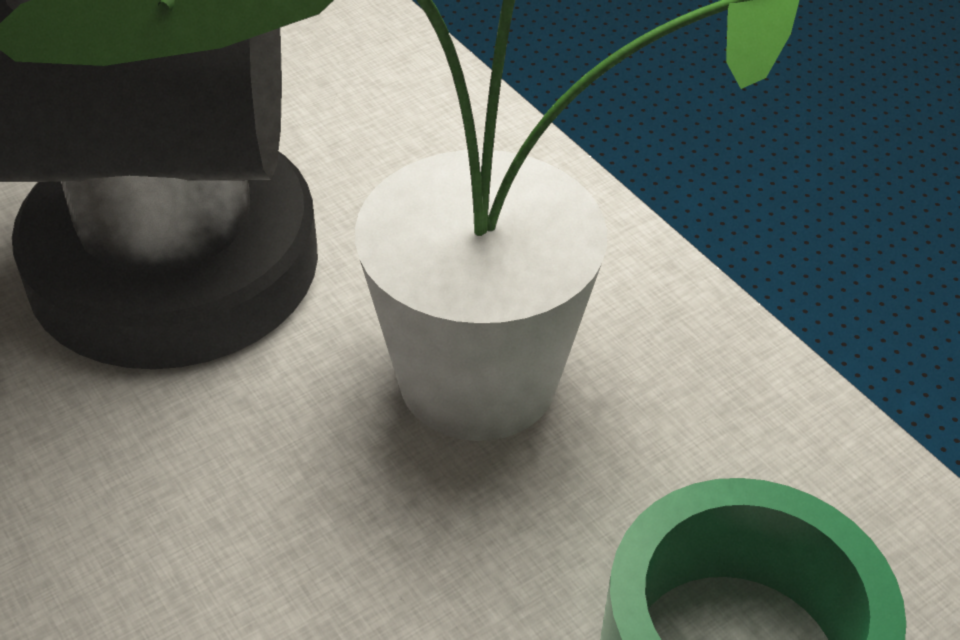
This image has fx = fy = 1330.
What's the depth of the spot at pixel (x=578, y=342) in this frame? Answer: 0.595 metres from the camera.
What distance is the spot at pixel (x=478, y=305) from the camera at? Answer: Roughly 0.488 metres.
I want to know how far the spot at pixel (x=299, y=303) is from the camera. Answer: It's 0.603 metres away.
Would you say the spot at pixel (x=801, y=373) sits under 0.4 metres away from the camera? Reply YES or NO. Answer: NO
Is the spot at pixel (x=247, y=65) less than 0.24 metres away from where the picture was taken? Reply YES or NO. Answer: NO
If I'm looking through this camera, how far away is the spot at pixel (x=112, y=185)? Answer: 0.537 metres, roughly.
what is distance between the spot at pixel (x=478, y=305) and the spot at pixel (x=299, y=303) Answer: About 0.141 metres.
